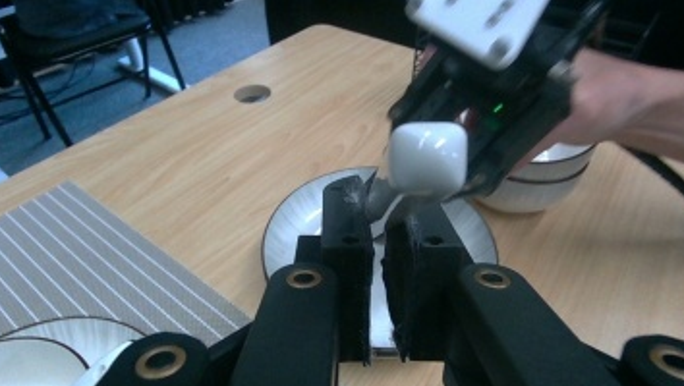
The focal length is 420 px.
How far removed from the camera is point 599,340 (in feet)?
1.01

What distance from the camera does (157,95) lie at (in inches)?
69.52

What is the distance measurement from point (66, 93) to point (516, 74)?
2.07m

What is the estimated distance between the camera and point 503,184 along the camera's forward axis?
0.35m

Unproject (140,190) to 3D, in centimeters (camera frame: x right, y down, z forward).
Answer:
(-20.6, -0.3, 42.5)

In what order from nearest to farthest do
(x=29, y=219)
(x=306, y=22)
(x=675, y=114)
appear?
(x=675, y=114), (x=29, y=219), (x=306, y=22)

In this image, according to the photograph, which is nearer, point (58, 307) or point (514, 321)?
point (514, 321)

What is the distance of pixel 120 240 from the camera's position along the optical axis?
37.5 centimetres

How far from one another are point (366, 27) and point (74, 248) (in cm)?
151.6

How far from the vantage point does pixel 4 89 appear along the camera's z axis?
177.7 centimetres

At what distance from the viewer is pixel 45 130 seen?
1520mm

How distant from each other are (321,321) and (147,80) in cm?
189.7

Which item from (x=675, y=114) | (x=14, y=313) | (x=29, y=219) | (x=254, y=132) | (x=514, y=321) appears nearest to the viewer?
(x=514, y=321)

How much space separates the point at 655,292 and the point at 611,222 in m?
0.08

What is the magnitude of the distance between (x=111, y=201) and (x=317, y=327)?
418mm

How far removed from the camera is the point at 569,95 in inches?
7.73

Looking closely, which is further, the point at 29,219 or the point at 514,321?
the point at 29,219

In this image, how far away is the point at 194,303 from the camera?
0.33m

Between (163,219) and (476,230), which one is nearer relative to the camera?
(476,230)

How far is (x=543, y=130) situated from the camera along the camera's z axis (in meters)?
0.20

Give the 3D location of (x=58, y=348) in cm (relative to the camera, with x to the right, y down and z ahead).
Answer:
(-15.4, 8.5, 22.3)

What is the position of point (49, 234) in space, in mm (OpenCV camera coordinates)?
(-270, 38, 380)

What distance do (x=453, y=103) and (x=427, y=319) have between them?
17.2 centimetres
